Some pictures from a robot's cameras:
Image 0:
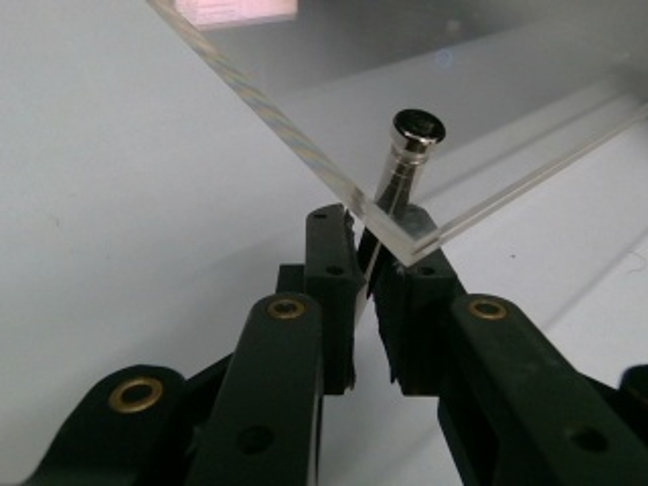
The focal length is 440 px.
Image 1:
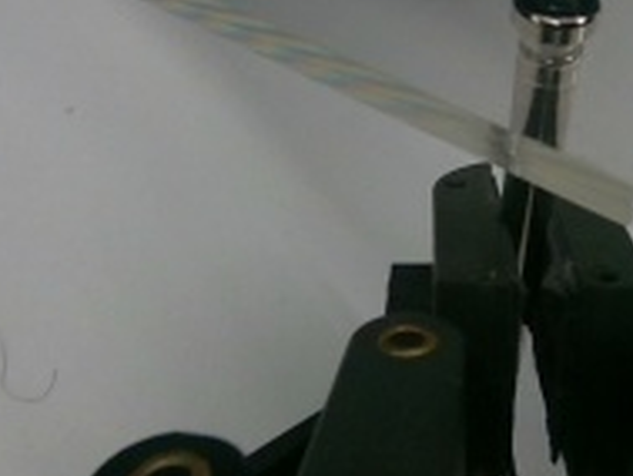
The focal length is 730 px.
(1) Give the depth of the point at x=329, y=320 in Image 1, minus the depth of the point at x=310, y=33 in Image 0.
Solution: -4.0 cm
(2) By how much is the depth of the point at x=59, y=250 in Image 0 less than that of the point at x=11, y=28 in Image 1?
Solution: 5.6 cm
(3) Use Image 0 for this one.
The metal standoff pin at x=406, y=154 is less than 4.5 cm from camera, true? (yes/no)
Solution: no
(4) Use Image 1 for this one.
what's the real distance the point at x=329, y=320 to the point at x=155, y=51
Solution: 7.4 cm
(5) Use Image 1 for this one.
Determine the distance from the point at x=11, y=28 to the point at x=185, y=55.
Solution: 3.6 cm
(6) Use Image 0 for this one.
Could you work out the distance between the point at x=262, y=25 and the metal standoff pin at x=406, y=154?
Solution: 13.8 cm
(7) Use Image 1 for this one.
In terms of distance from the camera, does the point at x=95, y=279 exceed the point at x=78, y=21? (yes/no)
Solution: no
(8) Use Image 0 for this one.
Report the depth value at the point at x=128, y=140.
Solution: 13.2 cm
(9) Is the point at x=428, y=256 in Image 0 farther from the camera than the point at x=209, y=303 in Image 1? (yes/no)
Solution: no
